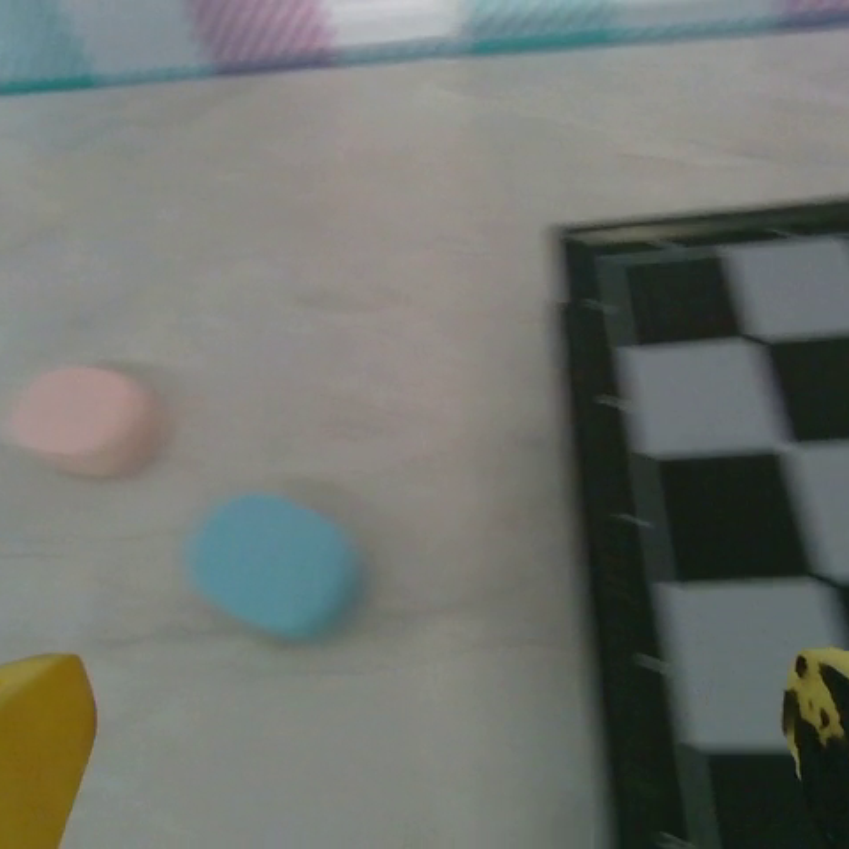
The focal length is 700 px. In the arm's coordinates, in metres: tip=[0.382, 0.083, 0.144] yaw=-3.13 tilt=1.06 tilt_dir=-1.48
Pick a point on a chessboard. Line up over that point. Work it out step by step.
Chessboard: at (784, 370)
Where the gripper would land: (496, 798)
Error right in the image ≈ 0.098 m
Error up in the image ≈ 0.110 m
Image right, in the arm's axes = (cos(yaw), sin(yaw)) = (cos(-3.13), sin(-3.13)) = (-1.000, -0.012)
Image up, in the arm's axes = (-sin(yaw), cos(yaw)) = (0.012, -1.000)
Move = error right × image right + error up × image up = 0.098 × (-1.000, -0.012) + 0.110 × (0.012, -1.000) = (-0.097, -0.111) m
Goal = tip + move = (0.382, 0.083) + (-0.097, -0.111) = (0.285, -0.028) m
Length of the move = √((-0.097)² + (-0.111)²) = 0.147 m
Already lined up (within 0.02 m)? 0.147 ≥ 0.02, so no
